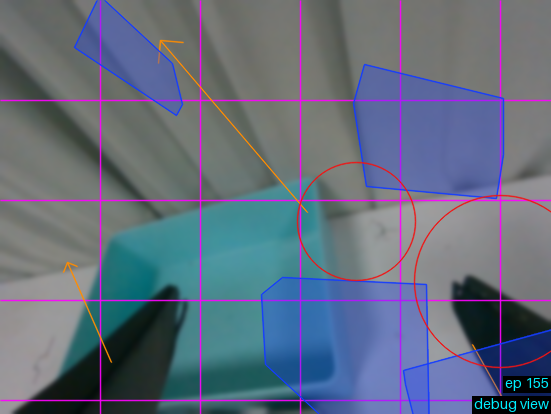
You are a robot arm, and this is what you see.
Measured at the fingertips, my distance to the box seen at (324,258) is 25 cm.
